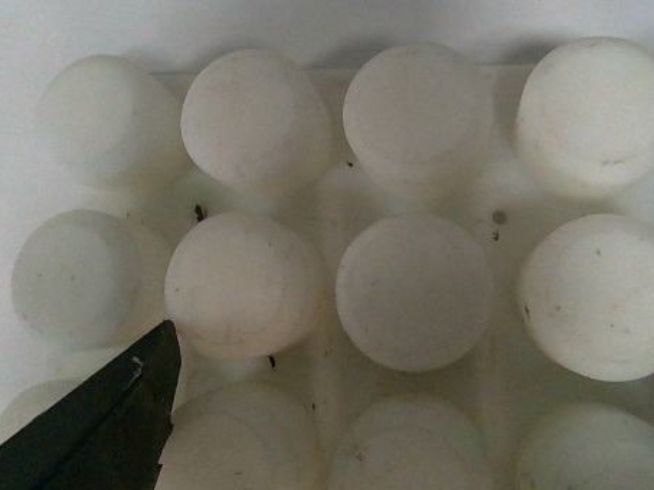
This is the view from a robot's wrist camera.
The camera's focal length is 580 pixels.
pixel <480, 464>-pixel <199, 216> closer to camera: pixel <480, 464>
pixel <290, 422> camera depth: 0.099 m
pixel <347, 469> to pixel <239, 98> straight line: 0.065 m
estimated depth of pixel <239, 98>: 0.102 m
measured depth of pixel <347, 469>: 0.092 m
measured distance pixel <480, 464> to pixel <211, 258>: 0.054 m
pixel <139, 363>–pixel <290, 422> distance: 0.027 m
